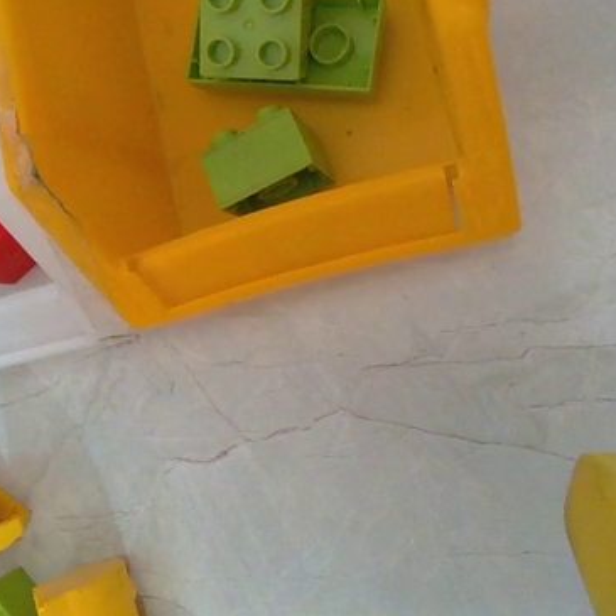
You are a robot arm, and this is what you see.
Is the gripper's horizontal pixel coordinate smaller or larger than the green brick at (x=4, y=615)'s, when x is measured from the left edge of the camera image?
larger
Would a small pan to the right move the green brick at (x=4, y=615) closer to the edge of the picture?
yes
Seen from the wrist camera, if a straight sideways move brings the gripper against the yellow brick at (x=86, y=603), which side of the yellow brick at (x=86, y=603), right or left, stays untouched?
left
